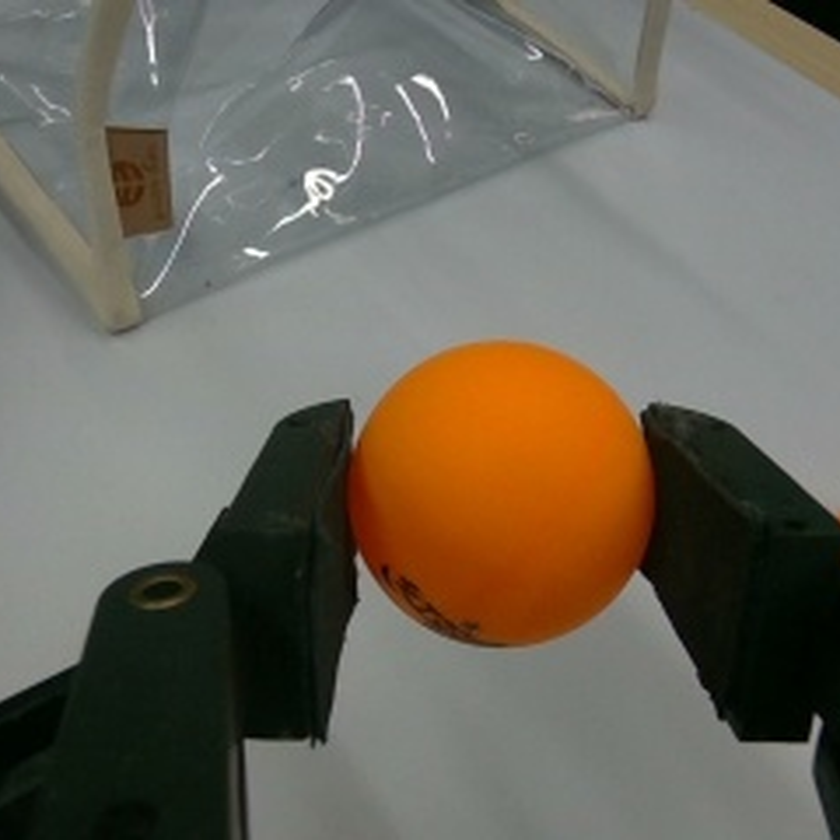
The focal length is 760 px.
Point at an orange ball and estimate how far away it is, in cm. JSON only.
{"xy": [502, 477], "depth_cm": 7.3}
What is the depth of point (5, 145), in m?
0.269
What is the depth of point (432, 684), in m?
0.182
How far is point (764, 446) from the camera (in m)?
0.235
